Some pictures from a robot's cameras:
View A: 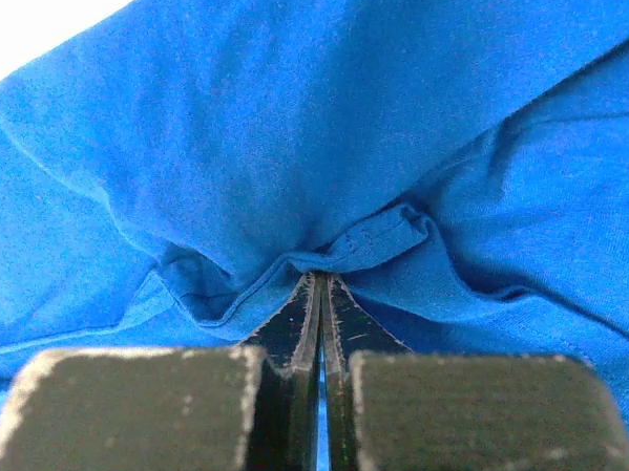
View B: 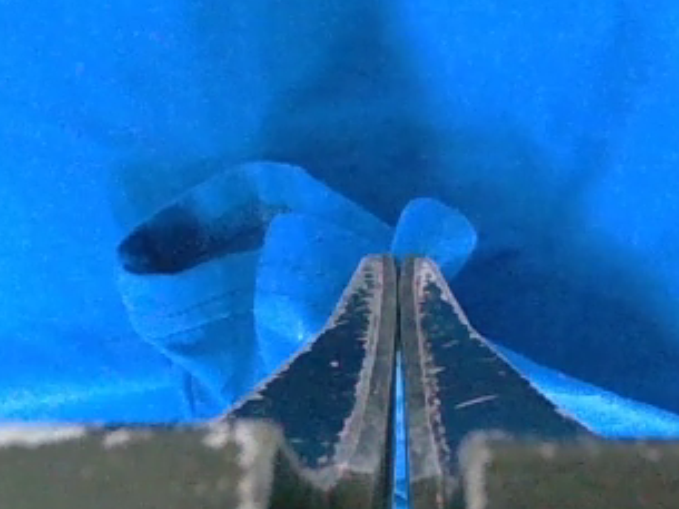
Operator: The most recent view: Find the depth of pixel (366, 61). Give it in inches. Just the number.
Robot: 9.3
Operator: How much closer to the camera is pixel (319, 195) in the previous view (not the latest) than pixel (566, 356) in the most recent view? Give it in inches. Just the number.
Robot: 4.6
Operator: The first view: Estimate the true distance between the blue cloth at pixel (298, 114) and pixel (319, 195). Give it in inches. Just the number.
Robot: 1.1
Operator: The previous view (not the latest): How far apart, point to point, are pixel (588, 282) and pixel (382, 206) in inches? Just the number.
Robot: 2.6
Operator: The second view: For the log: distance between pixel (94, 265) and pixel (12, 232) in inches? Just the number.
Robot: 1.1
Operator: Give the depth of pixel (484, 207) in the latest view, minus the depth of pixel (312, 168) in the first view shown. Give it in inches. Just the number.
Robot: 4.3
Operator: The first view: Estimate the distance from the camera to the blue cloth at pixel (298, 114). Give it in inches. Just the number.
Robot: 5.0
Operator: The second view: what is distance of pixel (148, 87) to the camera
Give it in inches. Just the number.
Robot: 9.9
